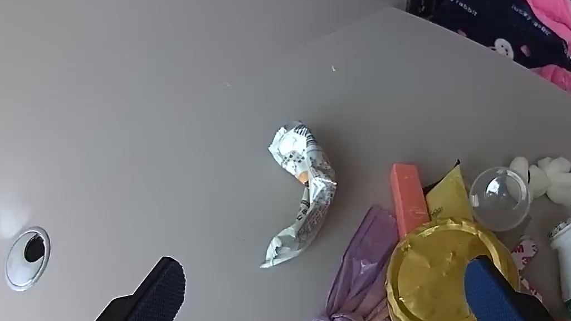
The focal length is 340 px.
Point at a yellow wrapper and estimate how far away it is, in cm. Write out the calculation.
Position in the image: (447, 201)
Edges: (426, 203), (467, 191)
Size in the image = √((467 − 426)² + (203 − 191)²) = 43 px
Real size ≈ 3.0 cm
Depth = focal length × real size / size in the image = 340 × 3.0 / 43 = 23.7 cm
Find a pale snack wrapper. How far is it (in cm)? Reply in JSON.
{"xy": [296, 148], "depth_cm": 26.3}
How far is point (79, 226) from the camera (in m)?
0.238
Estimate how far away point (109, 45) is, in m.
0.230
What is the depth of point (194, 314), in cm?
20.2
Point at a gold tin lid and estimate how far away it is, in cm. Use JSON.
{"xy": [429, 309], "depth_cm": 15.7}
